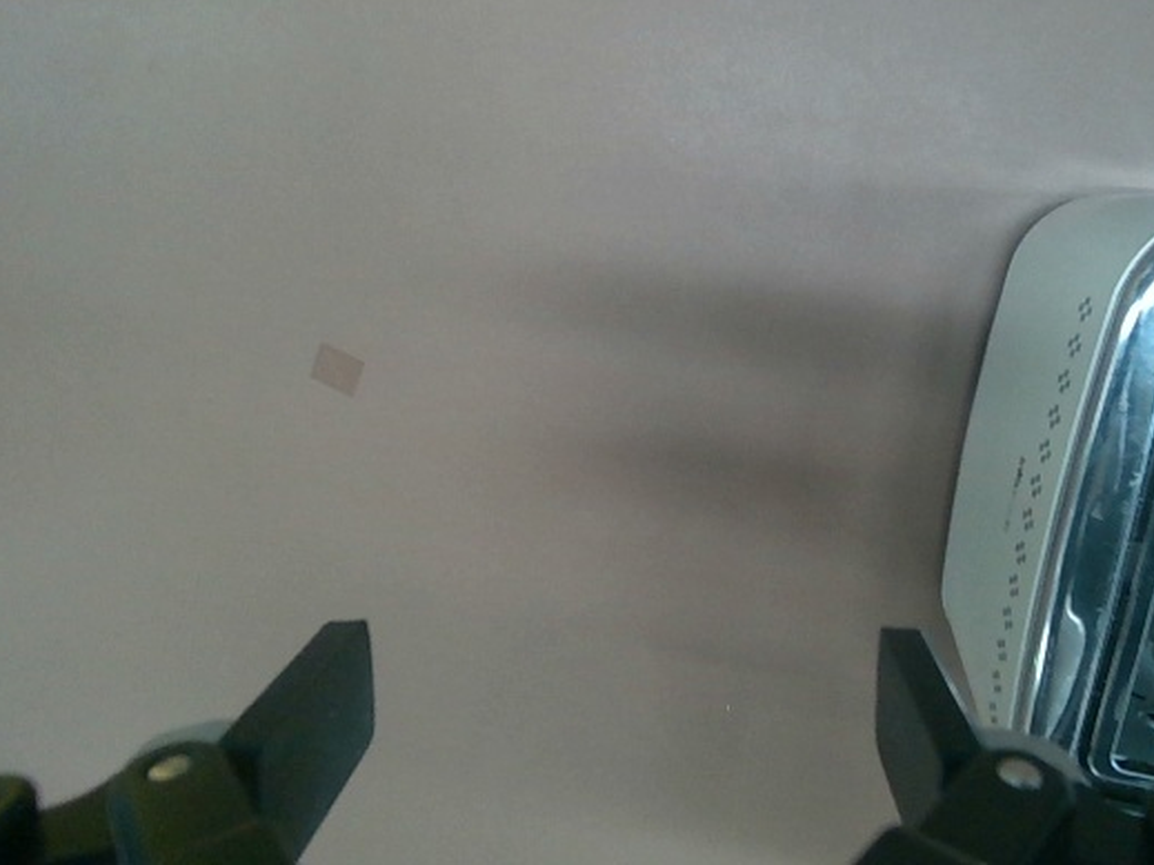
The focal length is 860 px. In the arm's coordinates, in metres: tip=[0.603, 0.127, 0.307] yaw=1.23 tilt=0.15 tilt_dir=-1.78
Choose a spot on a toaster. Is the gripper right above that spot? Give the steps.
Toaster: at (1101, 581)
Where the gripper would land: (749, 367)
Error right in the image ~ 0.128 m
Error up in the image ~ -0.037 m
Image right, in the arm's axes = (cos(yaw), sin(yaw)) = (cos(1.23), sin(1.23)) = (0.334, 0.942)
Image up, in the arm's axes = (-sin(yaw), cos(yaw)) = (-0.942, 0.334)
Move = error right * image right + error up * image up = 0.128 * (0.334, 0.942) + (-0.037) * (-0.942, 0.334) = (0.078, 0.108) m
Target = tip + move = (0.603, 0.127) + (0.078, 0.108) = (0.681, 0.235) m
Length of the move = sqrt(0.078**2 + 0.108**2) = 0.133 m
Lined up (within 0.02 m)? 0.133 >= 0.02, so no
